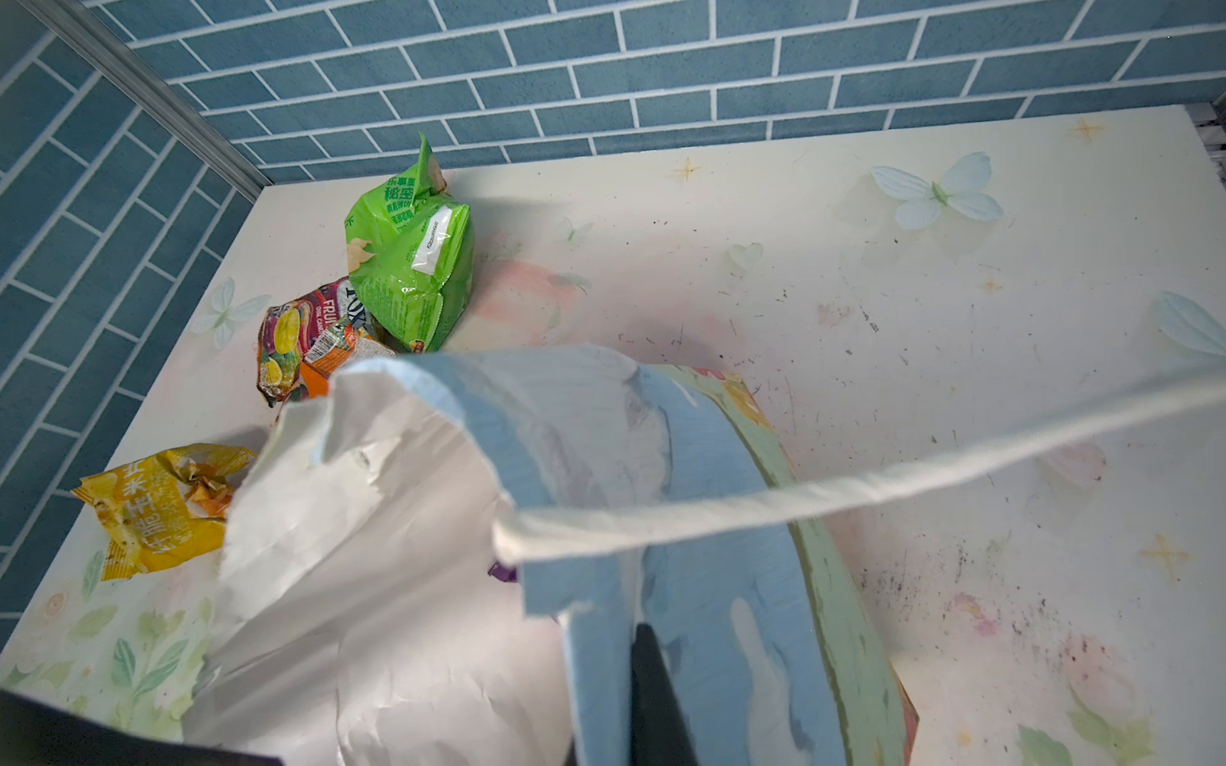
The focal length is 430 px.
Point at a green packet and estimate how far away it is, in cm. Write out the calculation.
Location: (406, 225)
Edge pixels: (365, 193), (468, 296)
Size in pixels = sqrt((468 - 365)^2 + (296 - 193)^2) = 146 px
Physical size ≈ 15.3 cm
Distance from the camera = focal length * physical size / size in pixels = 430 * 15.3 / 146 = 45.1 cm
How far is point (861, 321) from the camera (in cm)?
38.7
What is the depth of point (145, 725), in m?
0.376
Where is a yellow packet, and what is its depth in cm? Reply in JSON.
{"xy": [159, 501], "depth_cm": 38.4}
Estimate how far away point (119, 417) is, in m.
0.551
